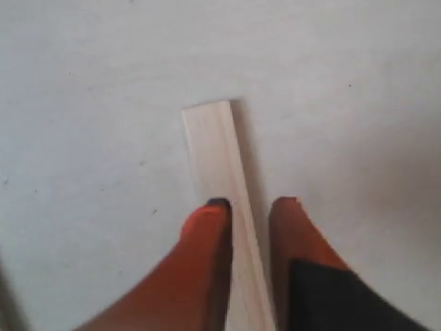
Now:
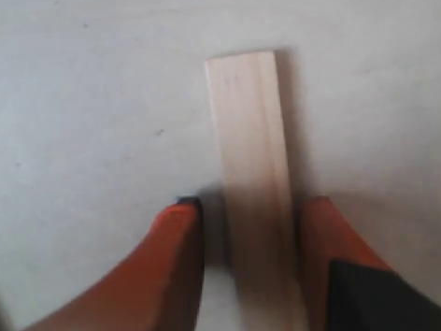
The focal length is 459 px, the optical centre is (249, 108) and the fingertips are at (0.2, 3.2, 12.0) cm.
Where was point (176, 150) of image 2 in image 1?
[156, 174]
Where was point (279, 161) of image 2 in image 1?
[236, 177]
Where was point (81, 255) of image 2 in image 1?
[83, 258]
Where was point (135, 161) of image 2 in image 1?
[124, 184]
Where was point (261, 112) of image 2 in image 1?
[223, 143]
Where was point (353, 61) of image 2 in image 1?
[281, 106]
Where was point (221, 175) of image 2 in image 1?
[198, 191]
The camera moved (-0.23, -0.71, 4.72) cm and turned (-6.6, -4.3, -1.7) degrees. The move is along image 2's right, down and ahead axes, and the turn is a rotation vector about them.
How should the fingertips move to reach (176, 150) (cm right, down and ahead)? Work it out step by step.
Same point in image 1: (156, 174)
Lens distortion: small
Without the rotation = (156, 174) rotated by (6.6, 4.3, 1.7) degrees = (191, 118)
Shift in y = 118 - 150 = -32 px
Pixels from centre = 118 - 108 = 10 px
Depth = (focal length × move down - pixels from centre × move ahead) / shift = (459 × (-0.71) - 10 × 4.72) / (-32) = (-325.89 - 47.2) / (-32) = -373.09 / (-32) = 11.7 cm
Right of the camera = (x - centre x) × depth / focal length = (176 - 249) × 11.7 / 459 = -1.9 cm
Down from the camera = (y - centre y) × depth / focal length = (150 - 108) × 11.7 / 459 = 1.1 cm
From the fingertips = (right, down, depth) - fingertips = (-1.9, 1.1, 11.7) - (0.2, 3.2, 12.0) = (-2.1, -2.1, -0.3) cm
Between the fingers? no
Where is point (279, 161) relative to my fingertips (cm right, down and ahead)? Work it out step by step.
Same point in image 1: (236, 177)
Lens distortion: small
Without the rotation = (236, 177) rotated by (6.6, 4.3, 1.7) degrees = (269, 124)
Shift in y = 124 - 161 = -37 px
Pixels from centre = 124 - 108 = 16 px
Depth = (focal length × move down - pixels from centre × move ahead) / shift = (459 × (-0.71) - 16 × 4.72) / (-37) = (-325.89 - 75.52) / (-37) = -401.41 / (-37) = 10.8 cm
Right of the camera = (x - centre x) × depth / focal length = (279 - 249) × 10.8 / 459 = 0.7 cm
Down from the camera = (y - centre y) × depth / focal length = (161 - 108) × 10.8 / 459 = 1.2 cm
From the fingertips = (right, down, depth) - fingertips = (0.7, 1.2, 10.8) - (0.2, 3.2, 12.0) = (0.5, -2.0, -1.2) cm
Between the fingers? no
